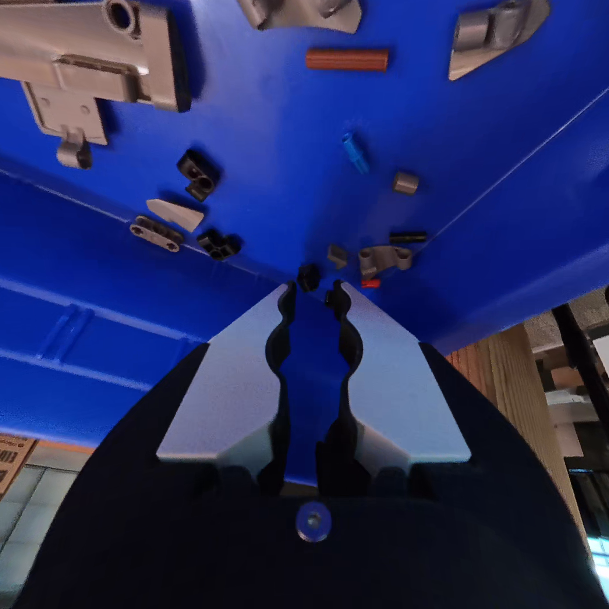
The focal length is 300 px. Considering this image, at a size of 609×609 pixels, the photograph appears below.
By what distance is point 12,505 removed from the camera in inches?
177.43

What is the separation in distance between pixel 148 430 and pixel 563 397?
1.921 meters

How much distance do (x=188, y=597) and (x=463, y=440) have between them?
5.7 cm

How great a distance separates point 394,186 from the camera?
0.116m

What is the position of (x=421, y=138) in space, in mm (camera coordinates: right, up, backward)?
(41, 58, -105)

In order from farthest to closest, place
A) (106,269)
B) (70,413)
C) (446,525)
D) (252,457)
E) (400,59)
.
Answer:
(106,269) > (70,413) > (400,59) > (252,457) > (446,525)

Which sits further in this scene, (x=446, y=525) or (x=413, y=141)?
(x=413, y=141)

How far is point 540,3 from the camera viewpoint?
7.4 cm

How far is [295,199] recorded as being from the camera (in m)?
0.132

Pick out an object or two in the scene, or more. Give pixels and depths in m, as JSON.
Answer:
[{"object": "blue plastic parts bin", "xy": [58, 325], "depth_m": 0.126}]

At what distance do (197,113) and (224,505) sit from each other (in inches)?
4.77

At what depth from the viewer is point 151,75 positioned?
0.296 ft

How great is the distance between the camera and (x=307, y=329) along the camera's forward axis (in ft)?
0.575

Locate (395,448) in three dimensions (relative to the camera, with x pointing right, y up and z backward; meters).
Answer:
(0.020, -0.031, -0.062)

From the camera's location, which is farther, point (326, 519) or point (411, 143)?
point (411, 143)

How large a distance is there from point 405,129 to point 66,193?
6.11 inches

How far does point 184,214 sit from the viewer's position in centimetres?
14.0

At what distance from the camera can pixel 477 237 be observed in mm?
113
